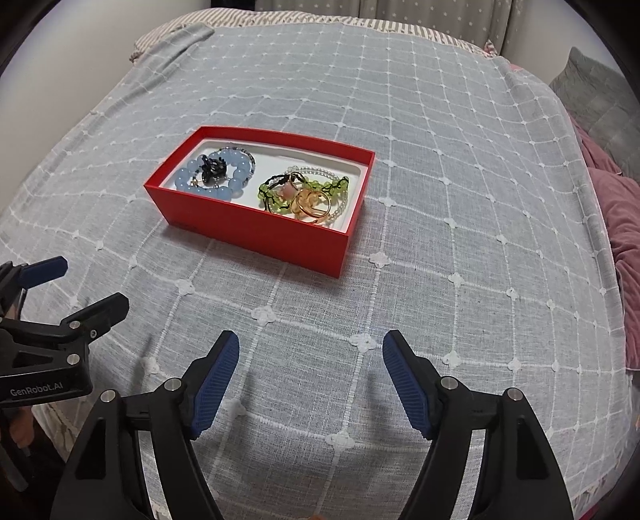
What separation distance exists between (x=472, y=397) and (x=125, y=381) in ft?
0.724

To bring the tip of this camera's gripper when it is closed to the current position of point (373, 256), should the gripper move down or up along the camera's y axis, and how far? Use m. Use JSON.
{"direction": "up", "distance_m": 0.048}

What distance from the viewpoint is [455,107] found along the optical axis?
15.42 inches

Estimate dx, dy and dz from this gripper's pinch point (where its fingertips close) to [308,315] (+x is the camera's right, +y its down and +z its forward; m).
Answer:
(-0.004, -0.004, 0.044)

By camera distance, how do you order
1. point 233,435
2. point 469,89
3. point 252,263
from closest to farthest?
point 233,435 → point 252,263 → point 469,89

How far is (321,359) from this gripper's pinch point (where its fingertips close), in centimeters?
3.7

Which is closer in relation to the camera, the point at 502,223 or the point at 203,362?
the point at 203,362

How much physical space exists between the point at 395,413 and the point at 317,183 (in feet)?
0.580

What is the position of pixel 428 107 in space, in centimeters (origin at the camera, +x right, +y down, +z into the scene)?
(23.9, -33.7, 38.4)

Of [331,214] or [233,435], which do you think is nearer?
[233,435]

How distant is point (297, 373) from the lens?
152mm

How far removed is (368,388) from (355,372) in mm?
14

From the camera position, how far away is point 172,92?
0.424m

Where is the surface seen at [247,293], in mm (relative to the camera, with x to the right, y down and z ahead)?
(-50, 18, 182)

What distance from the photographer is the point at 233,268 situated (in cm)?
19.2

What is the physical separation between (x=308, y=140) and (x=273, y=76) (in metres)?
0.426

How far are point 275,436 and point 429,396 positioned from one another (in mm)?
107

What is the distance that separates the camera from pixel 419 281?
186 millimetres

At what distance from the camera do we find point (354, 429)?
0.432 feet

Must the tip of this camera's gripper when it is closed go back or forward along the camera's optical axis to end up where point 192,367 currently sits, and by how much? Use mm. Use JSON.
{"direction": "back", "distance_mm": 46}

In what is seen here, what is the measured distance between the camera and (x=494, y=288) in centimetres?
18.1

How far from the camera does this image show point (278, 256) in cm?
19.2

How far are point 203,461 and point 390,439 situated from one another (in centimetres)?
12.5

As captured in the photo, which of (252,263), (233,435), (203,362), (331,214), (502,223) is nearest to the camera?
(203,362)

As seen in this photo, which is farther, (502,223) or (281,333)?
(502,223)

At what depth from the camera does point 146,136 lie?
1.016 feet

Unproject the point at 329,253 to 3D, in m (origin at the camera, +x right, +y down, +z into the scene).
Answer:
(0.011, -0.011, 0.165)
